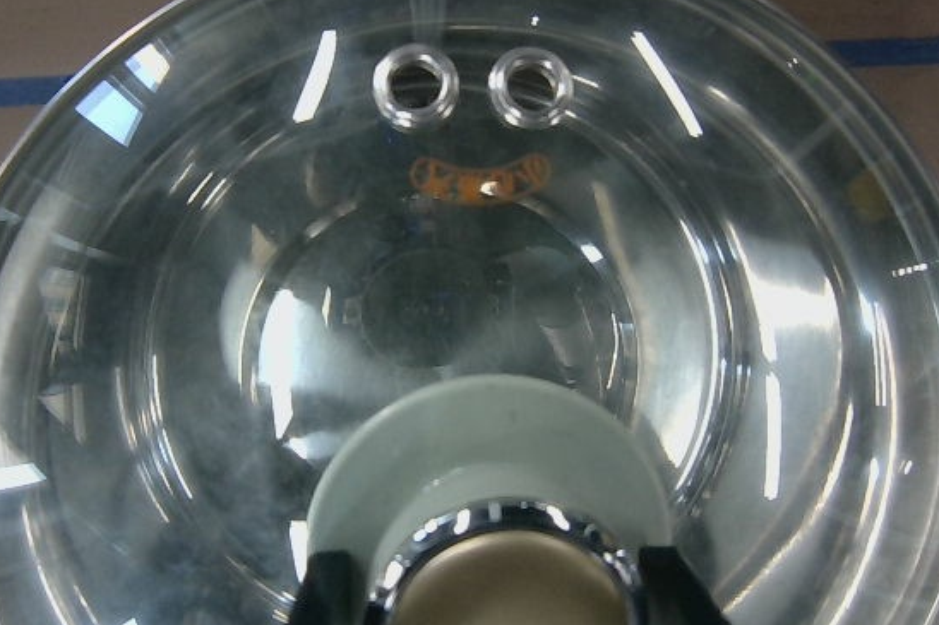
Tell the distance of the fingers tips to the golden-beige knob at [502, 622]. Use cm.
4.0 centimeters
